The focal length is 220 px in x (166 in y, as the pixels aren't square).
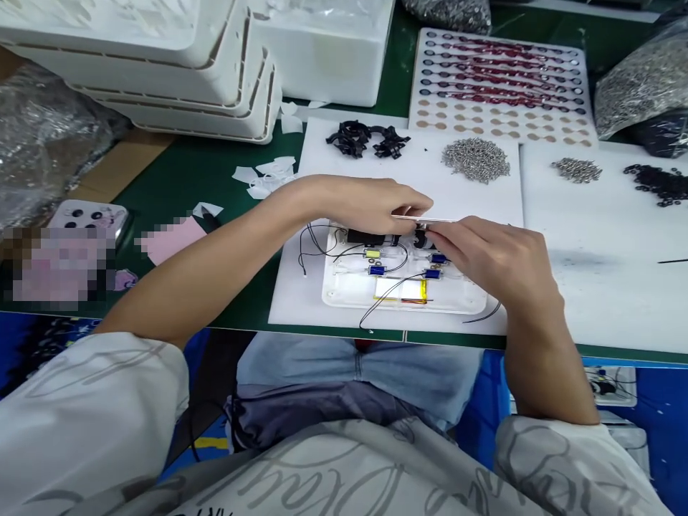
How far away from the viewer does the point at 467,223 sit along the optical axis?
0.191 metres

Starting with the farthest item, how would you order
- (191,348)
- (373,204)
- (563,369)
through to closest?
(191,348), (563,369), (373,204)

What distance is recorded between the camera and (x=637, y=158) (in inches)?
11.64

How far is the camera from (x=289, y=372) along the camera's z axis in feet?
1.232

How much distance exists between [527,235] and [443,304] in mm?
130

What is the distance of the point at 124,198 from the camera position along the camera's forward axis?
323mm

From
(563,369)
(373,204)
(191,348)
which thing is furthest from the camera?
(191,348)

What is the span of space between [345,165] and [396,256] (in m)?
0.178

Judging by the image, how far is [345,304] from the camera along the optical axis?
24.5cm

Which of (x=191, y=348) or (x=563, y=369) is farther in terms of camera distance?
(x=191, y=348)

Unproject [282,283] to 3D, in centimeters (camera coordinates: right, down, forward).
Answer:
(-7.1, 3.9, 27.4)

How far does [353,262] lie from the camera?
0.891ft

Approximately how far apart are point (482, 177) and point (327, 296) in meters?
0.299

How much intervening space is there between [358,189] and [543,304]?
0.214 m

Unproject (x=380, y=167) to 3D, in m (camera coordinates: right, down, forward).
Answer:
(0.052, -0.167, 0.304)

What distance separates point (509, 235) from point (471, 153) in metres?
0.218

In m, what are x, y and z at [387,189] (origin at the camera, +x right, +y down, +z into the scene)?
(0.038, -0.079, 0.189)

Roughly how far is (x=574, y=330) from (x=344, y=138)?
1.459 ft

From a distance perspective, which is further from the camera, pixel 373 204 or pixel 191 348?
pixel 191 348

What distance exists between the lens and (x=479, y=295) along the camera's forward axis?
25.0 centimetres

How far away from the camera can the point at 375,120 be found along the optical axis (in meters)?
0.331

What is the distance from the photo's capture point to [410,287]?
0.256 metres
